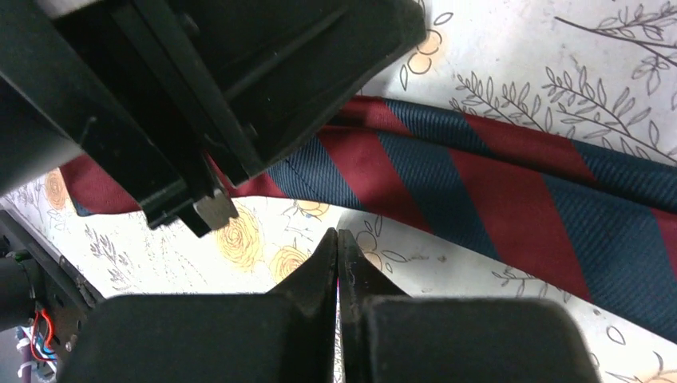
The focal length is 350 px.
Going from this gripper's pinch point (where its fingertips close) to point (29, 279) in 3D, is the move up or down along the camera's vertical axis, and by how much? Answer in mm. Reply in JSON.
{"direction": "down", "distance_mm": 54}

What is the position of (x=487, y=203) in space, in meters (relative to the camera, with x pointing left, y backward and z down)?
(-0.049, -0.115, 0.002)

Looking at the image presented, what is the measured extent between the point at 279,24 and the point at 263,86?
0.055 ft

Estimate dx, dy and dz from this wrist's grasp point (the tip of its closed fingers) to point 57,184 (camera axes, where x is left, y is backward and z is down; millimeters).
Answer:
(240, -139, -27)

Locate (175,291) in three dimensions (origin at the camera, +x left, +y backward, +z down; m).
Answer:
(0.107, -0.221, 0.062)

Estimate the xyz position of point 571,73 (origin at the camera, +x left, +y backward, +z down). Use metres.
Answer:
(-0.072, -0.107, -0.038)

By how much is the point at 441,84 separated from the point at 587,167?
5.5 cm

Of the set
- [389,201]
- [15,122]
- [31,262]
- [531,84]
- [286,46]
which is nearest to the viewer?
[15,122]

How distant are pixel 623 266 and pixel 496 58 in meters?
0.075

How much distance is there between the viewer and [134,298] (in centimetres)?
3.4

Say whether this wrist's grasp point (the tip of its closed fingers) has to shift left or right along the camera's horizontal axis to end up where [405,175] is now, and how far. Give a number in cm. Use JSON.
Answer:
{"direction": "right", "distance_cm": 2.4}

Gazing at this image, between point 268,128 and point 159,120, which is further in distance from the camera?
point 268,128

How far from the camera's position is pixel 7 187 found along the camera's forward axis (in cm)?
7.4

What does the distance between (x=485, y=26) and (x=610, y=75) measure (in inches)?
1.61

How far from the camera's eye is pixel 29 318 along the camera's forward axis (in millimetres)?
298

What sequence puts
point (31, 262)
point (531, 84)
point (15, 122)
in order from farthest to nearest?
point (31, 262) → point (531, 84) → point (15, 122)

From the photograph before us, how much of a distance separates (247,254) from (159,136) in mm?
121

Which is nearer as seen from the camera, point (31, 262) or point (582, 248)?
point (582, 248)

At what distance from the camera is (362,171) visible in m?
0.134

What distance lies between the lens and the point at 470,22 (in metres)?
0.120

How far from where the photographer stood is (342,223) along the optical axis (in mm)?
154

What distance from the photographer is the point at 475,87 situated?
121mm

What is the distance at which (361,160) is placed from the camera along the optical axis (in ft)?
0.438

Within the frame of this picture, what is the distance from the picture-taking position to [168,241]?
21.9cm

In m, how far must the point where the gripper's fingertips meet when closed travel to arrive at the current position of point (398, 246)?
0.026

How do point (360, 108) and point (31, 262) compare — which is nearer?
point (360, 108)

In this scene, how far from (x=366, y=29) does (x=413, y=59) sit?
1.21 inches
